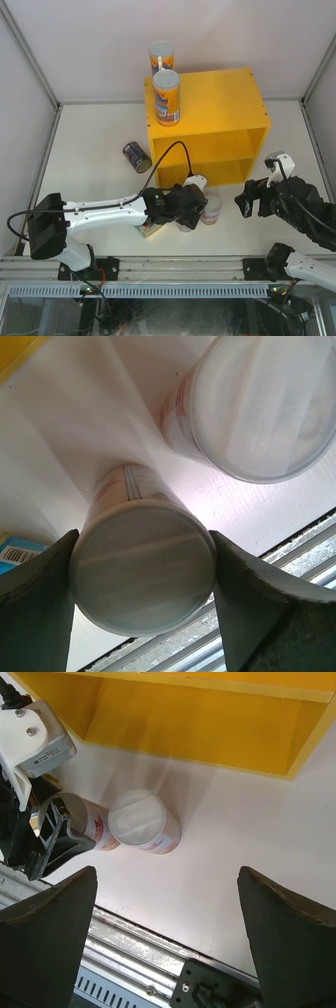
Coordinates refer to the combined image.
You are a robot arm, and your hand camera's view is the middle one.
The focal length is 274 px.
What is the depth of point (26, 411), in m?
0.212
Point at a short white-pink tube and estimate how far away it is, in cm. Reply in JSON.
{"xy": [142, 570], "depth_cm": 11.7}
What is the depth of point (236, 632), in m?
0.104
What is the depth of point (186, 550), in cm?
11.7
